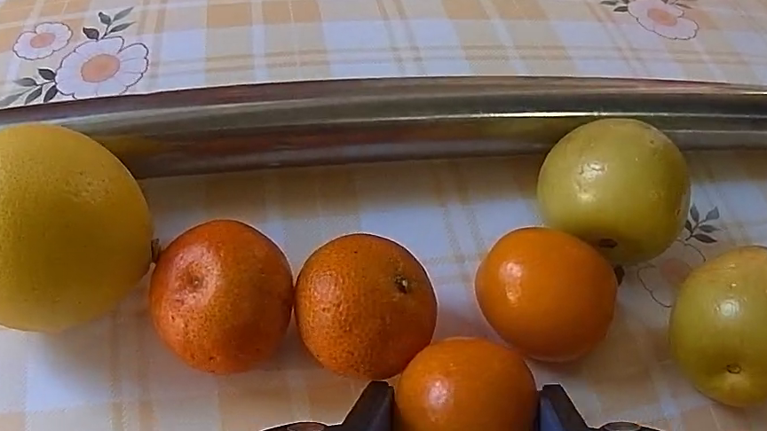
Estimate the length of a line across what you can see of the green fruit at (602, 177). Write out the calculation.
Real size ≈ 4.6 cm
Opposite edges: (552, 149), (684, 223)
Size in the image = √((684 - 552)² + (223 - 149)²) = 151 px
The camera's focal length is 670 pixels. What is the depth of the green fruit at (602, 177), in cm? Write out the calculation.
Distance from the camera = focal length · real size / size in the image = 670 · 4.6 / 151 = 20.4 cm
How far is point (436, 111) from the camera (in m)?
0.21
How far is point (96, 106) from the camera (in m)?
0.18
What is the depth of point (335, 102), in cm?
19.9
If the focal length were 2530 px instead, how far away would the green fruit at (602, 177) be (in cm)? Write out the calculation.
Distance from the camera = focal length · real size / size in the image = 2530 · 4.6 / 151 = 77.1 cm
